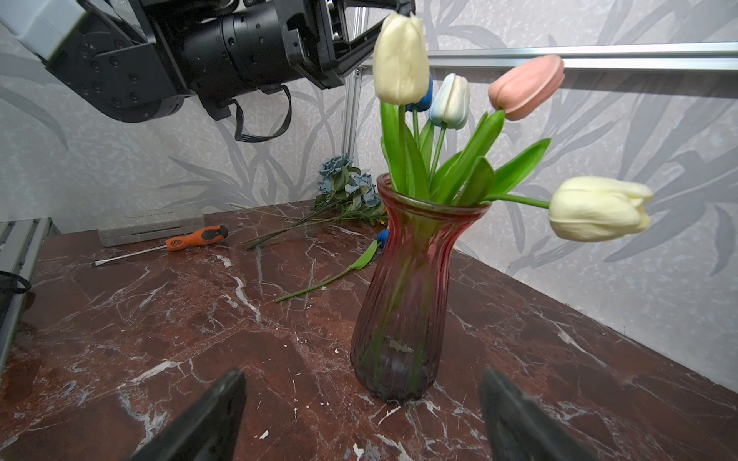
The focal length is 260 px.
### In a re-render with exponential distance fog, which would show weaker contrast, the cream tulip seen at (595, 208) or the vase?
the vase

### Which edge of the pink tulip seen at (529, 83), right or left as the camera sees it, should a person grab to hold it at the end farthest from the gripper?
right

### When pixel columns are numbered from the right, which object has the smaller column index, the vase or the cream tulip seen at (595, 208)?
the cream tulip

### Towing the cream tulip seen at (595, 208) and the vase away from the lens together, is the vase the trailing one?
no

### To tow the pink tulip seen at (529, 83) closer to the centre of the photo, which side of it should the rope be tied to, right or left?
left

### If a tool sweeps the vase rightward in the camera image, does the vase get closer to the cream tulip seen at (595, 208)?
yes

